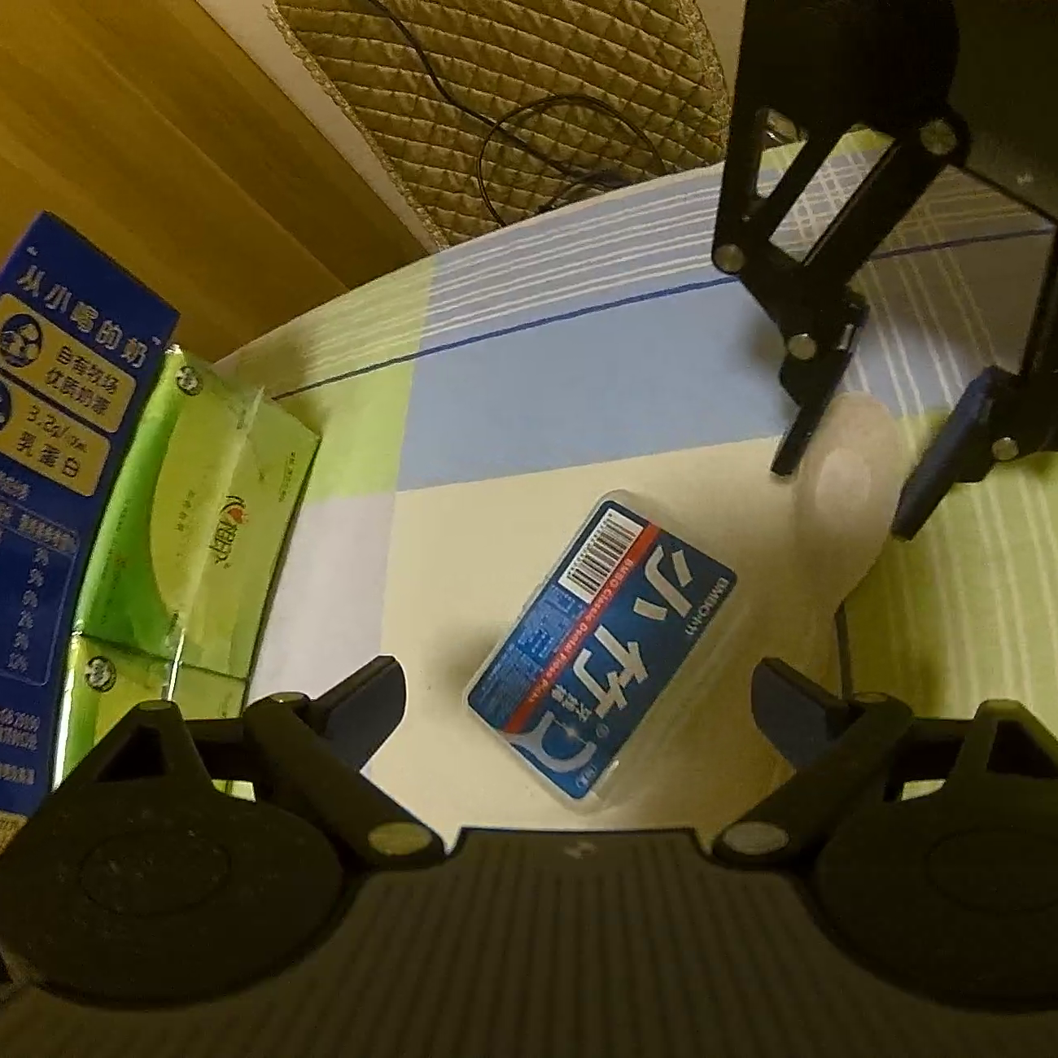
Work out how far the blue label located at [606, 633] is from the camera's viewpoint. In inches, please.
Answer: Roughly 6.4 in.
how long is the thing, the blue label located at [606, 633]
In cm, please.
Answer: Roughly 7.5 cm.
